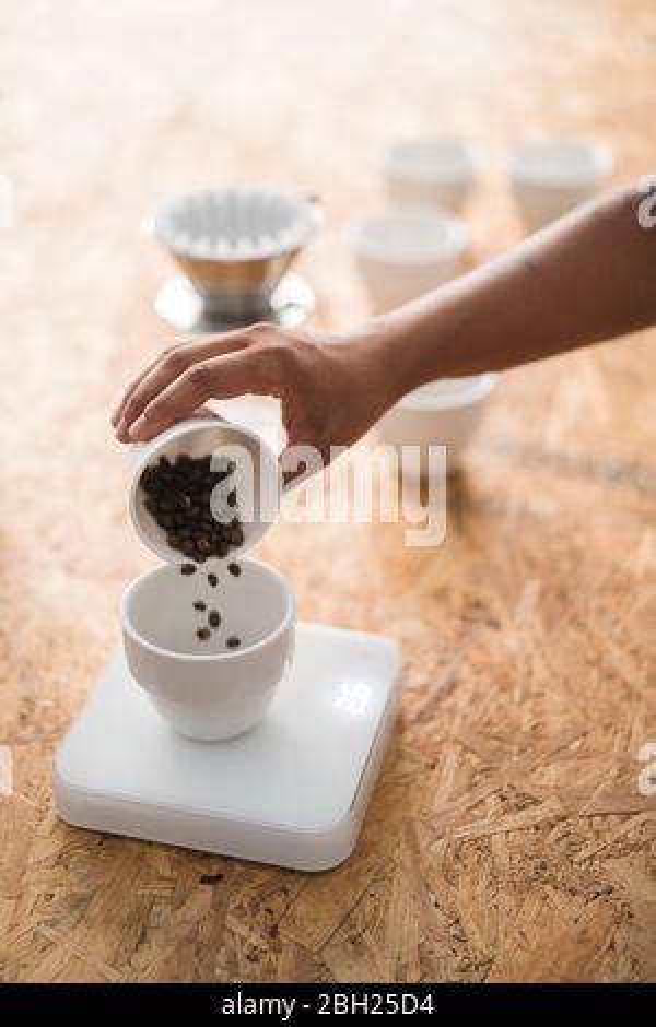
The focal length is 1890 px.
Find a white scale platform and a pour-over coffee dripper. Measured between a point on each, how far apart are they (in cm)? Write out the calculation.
White scale platform: at (243, 774), depth: about 91.7 cm
Pour-over coffee dripper: at (235, 256), depth: about 119.0 cm
Gap in the image plane: about 28.9 cm
Depth gap = 119.0 - 91.7 = 27.3 cm
Total distance = sqrt(gap in the image plane^2 + depth gap^2) = sqrt(28.9^2 + 27.3^2) = 39.8 cm
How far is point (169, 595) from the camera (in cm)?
95.1
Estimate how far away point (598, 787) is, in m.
0.943
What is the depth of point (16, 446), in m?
1.202
